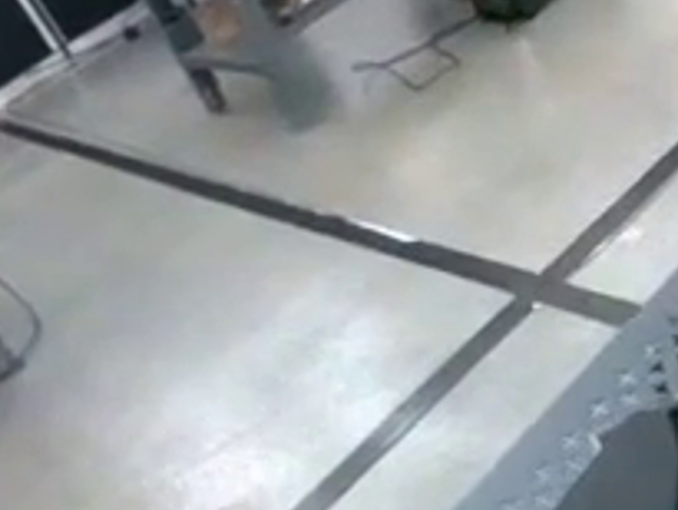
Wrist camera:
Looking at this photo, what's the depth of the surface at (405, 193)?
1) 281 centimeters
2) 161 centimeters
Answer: 1
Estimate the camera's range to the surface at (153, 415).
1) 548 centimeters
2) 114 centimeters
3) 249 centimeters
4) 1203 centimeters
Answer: 3
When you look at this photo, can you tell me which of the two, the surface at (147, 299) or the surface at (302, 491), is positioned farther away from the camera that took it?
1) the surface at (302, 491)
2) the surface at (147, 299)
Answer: 2
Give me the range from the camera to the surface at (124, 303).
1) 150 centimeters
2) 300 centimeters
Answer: 2
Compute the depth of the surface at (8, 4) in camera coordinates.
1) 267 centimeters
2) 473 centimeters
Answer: 2
